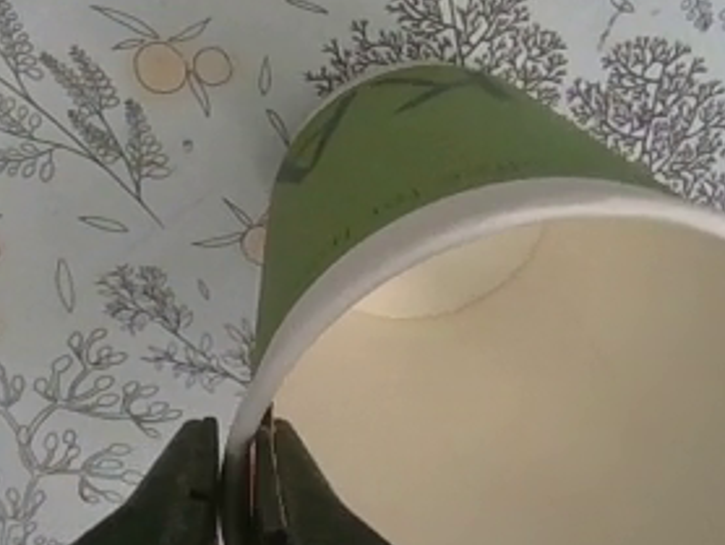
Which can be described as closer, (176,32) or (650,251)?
(650,251)

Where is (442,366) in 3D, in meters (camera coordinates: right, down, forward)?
(0.016, 0.020, 0.217)

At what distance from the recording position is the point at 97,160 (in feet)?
0.729

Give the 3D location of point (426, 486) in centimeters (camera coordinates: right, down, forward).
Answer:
(1.1, 3.8, 18.5)

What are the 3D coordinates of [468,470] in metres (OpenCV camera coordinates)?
(0.019, 0.036, 0.189)

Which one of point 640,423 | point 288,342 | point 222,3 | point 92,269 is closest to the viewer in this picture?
point 288,342

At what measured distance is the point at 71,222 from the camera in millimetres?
228

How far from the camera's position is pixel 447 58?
22.4 cm

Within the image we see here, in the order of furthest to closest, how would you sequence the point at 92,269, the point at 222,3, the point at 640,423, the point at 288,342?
the point at 92,269, the point at 222,3, the point at 640,423, the point at 288,342

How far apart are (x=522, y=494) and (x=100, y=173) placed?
113mm

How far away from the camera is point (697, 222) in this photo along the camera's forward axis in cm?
12.0

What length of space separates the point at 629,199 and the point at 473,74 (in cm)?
9.0

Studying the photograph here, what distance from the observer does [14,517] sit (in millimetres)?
265

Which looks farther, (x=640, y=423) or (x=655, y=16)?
(x=655, y=16)

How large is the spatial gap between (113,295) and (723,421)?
5.44 inches

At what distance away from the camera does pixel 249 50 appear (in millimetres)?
216

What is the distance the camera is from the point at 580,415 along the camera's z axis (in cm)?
18.9

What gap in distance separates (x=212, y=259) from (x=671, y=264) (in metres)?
0.107

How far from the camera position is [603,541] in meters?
0.169

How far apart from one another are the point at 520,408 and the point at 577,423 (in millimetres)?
15

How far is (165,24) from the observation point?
211 mm

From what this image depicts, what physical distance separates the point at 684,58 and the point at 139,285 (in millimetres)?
131
